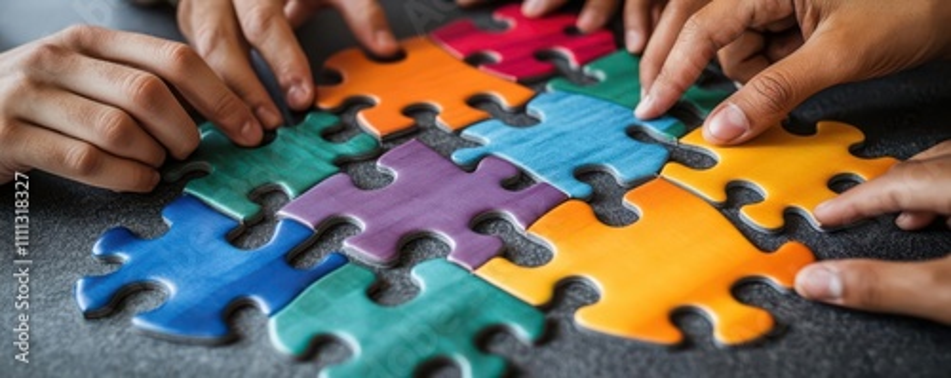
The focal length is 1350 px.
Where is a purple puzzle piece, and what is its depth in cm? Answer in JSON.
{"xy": [425, 206], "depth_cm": 46.2}
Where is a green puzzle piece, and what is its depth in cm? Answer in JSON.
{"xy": [267, 164], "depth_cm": 49.2}
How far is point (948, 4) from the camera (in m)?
0.493
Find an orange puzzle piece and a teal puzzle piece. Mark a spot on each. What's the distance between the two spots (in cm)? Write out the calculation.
Orange puzzle piece: at (655, 266), depth: about 43.1 cm
Teal puzzle piece: at (575, 141), depth: about 49.5 cm
Difference in the image plane: about 4.7 cm
Depth difference = 49.5 - 43.1 = 6.4 cm
Total distance = sqrt(difference in the image plane^2 + depth difference^2) = sqrt(4.7^2 + 6.4^2) = 7.9 cm
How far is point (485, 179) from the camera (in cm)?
47.4
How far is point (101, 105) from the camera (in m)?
0.475
